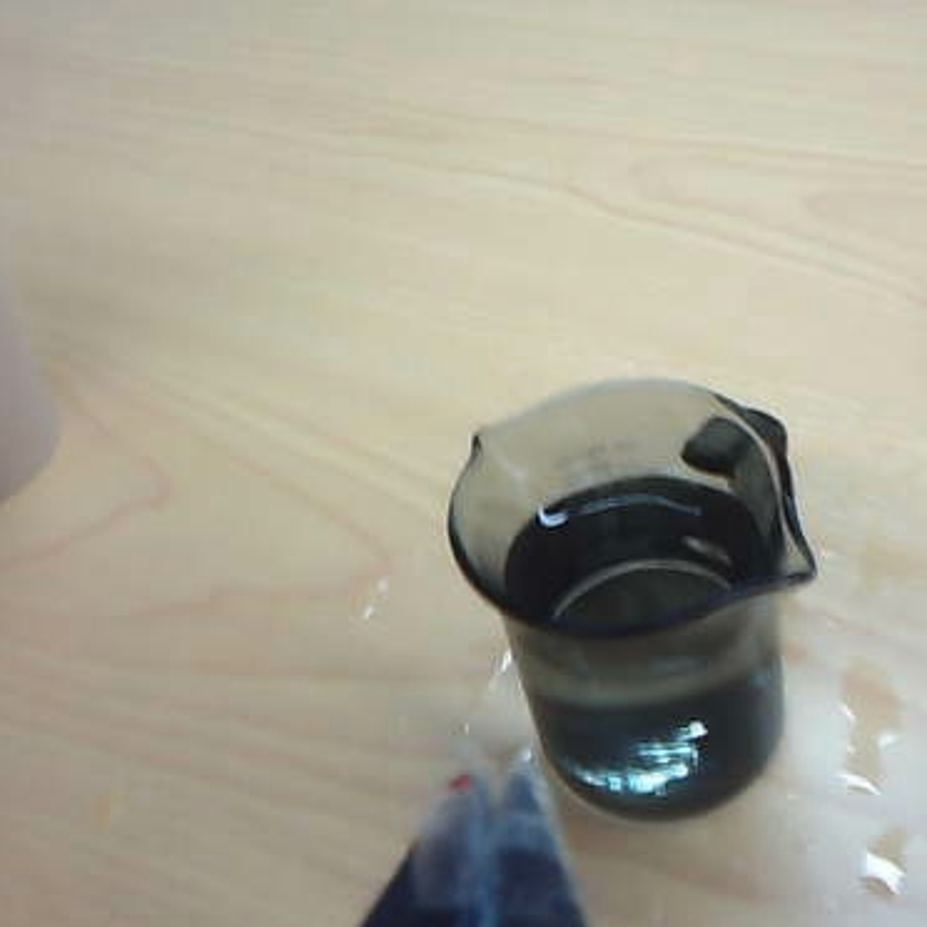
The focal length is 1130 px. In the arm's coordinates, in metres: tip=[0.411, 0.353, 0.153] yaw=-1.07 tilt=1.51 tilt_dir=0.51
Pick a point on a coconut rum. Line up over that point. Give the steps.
Coconut rum: pixel (626, 566)
Going straight down, the gripper lands: below the picture
Offset right in the picture ≈ 0.002 m
Offset up in the picture ≈ 0.099 m
Picture right, in the arm's axes = (cos(yaw), sin(yaw)) = (cos(-1.07), sin(-1.07)) = (0.480, -0.877)
Picture up, in the arm's axes = (-sin(yaw), cos(yaw)) = (0.877, 0.480)
Move = offset right × picture right + offset up × picture up = 0.002 × (0.480, -0.877) + 0.099 × (0.877, 0.480) = (0.088, 0.046) m
Goal = tip + move = (0.411, 0.353) + (0.088, 0.046) = (0.499, 0.399) m
Distance to move = √(0.088² + 0.046²) = 0.099 m
Already lined up (within 0.02 m)? 0.099 ≥ 0.02, so no
